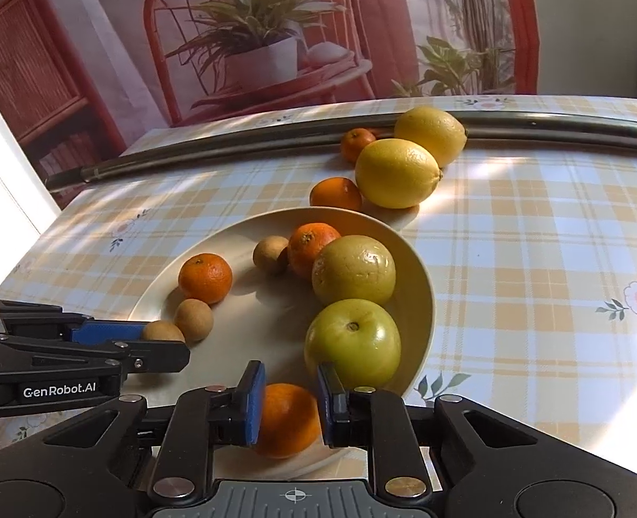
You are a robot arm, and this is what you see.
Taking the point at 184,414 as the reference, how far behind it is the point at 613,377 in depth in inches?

3.0

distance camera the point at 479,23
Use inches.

28.8

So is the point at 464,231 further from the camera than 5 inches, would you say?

yes

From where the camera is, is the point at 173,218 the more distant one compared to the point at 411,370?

yes

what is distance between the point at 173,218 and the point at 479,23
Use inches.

31.7

